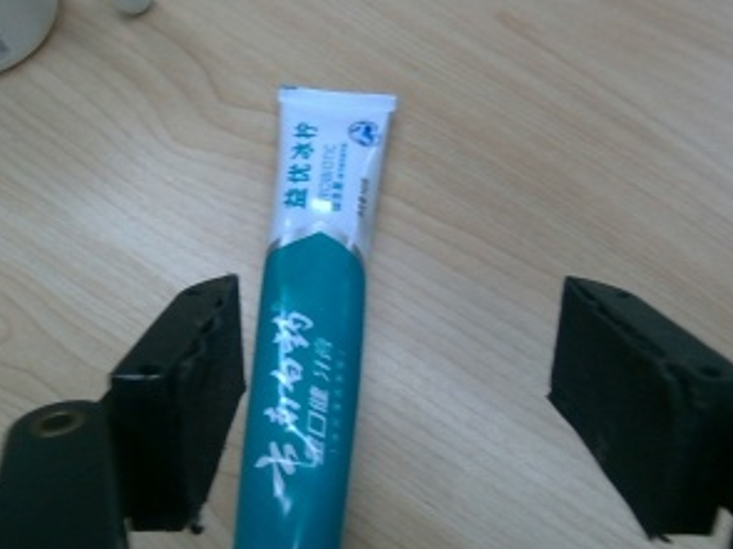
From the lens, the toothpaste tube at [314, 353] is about 164 millimetres away.
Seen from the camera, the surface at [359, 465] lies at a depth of 175 millimetres.
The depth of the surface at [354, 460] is 175 millimetres.
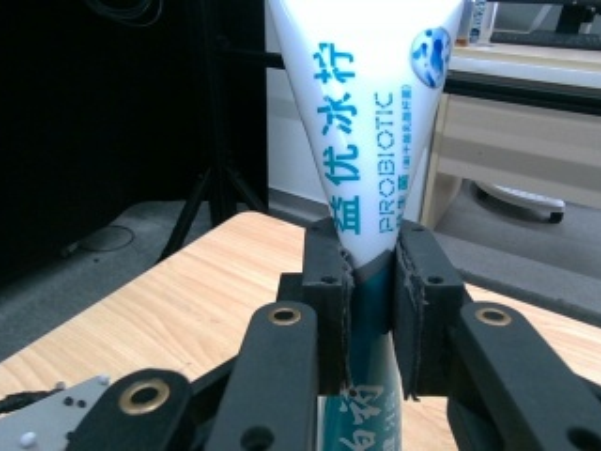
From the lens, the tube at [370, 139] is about 83 millimetres away.
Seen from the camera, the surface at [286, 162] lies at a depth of 1691 millimetres.
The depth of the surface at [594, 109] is 835 millimetres.
